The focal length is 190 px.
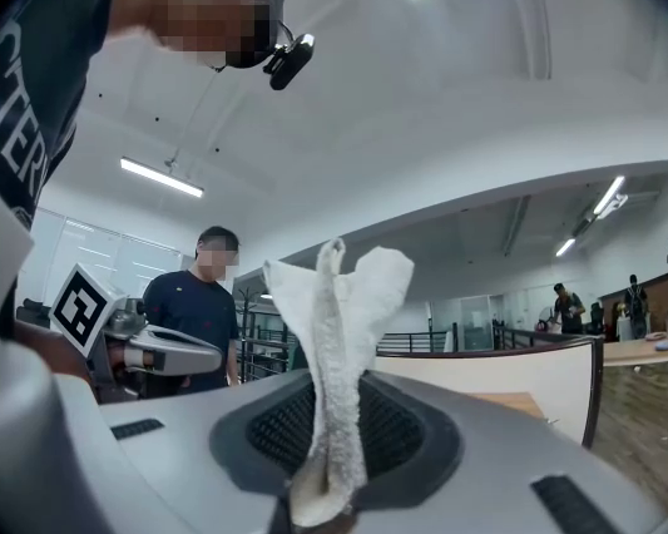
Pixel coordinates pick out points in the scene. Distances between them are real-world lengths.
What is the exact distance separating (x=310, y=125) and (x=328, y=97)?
0.502 meters

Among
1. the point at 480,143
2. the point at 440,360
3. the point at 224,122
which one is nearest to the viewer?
the point at 440,360

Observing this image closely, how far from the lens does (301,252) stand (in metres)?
2.409

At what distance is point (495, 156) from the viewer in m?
1.141

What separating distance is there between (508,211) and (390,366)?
4.141 metres

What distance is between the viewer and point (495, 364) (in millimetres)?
854

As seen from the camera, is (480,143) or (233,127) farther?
(233,127)

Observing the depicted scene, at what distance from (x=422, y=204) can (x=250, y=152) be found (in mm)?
2802

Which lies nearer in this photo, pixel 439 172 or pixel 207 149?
pixel 439 172

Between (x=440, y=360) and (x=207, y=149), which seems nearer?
(x=440, y=360)

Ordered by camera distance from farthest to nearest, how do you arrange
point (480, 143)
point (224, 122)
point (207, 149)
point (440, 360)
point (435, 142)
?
point (207, 149), point (224, 122), point (435, 142), point (480, 143), point (440, 360)

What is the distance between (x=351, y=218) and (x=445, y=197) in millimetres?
956

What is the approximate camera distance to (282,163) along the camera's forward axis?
2.942 metres

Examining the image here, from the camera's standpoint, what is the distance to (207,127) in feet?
7.057

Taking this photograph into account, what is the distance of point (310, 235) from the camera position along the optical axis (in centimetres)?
235.9

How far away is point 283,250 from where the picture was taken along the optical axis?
2650 millimetres

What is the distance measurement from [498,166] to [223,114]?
323.3 cm

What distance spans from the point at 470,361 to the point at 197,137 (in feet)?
13.772

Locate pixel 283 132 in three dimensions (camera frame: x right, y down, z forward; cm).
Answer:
(-74.9, -198.0, 242.4)

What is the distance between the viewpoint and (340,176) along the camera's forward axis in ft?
7.570

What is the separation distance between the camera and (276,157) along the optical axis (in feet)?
9.270

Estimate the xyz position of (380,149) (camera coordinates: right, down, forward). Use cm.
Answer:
(53.3, -138.5, 199.4)

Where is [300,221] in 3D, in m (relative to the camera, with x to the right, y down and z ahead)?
(-0.473, -0.638, 2.586)
